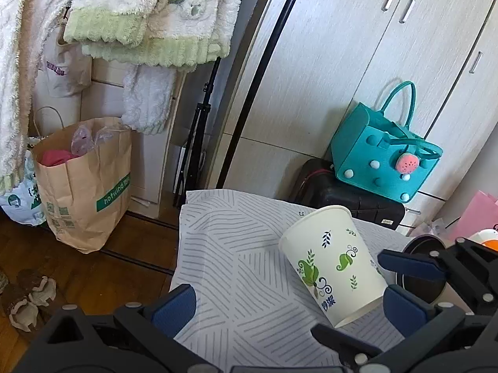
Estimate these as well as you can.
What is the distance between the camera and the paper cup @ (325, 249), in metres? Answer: About 0.207 m.
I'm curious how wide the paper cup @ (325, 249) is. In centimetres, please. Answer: About 5.4 cm.
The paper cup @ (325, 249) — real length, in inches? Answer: About 3.3 in.
